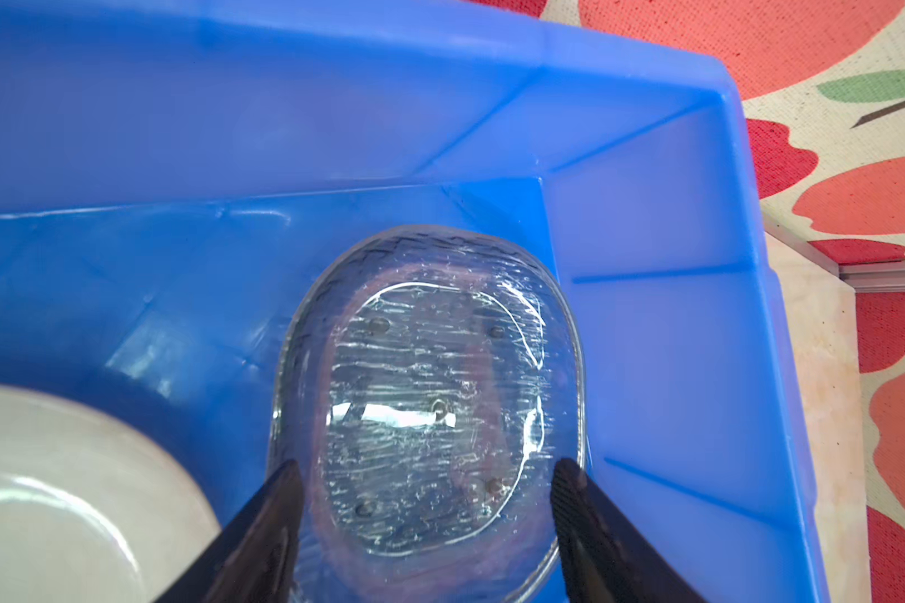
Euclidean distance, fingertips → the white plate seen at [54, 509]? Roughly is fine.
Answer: 10 cm
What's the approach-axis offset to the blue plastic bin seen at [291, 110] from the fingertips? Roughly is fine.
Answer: 3 cm
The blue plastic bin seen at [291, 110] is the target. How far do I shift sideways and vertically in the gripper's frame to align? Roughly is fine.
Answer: left by 3 cm, up by 8 cm
